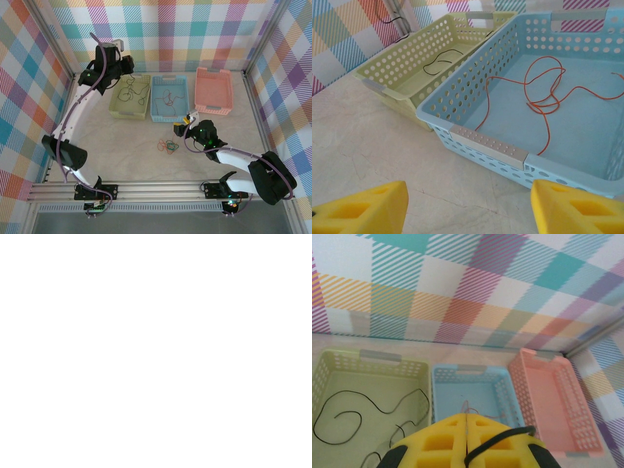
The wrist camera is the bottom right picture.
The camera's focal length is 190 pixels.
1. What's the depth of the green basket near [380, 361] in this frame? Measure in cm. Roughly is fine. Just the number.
41
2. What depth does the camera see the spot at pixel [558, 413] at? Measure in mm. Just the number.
607
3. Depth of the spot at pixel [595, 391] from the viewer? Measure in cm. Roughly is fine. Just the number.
74
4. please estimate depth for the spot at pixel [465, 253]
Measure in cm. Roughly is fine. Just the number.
36
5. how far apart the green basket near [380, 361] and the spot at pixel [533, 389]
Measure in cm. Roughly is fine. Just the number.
47
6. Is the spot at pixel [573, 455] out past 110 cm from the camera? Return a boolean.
False
